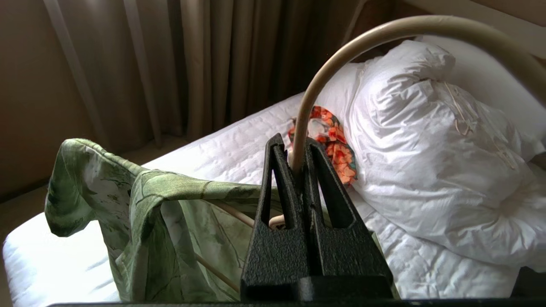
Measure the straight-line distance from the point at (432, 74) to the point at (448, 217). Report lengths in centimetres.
I get 53 centimetres.
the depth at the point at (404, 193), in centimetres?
Around 97 centimetres.
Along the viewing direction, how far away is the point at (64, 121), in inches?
Roughly 64 inches from the viewpoint.
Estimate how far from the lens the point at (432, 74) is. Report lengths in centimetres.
Depth: 103 centimetres.
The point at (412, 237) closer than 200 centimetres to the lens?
yes
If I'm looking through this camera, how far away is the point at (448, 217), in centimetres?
92 centimetres, roughly.
